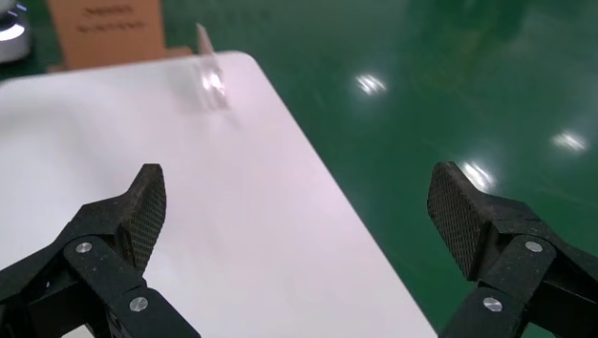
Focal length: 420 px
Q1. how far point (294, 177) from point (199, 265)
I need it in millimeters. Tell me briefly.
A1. Straight-line distance, point (294, 177) to point (199, 265): 213 mm.

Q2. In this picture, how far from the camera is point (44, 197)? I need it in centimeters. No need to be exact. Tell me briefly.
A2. The estimated depth of point (44, 197) from the camera is 61 cm.

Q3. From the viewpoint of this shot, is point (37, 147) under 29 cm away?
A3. No.

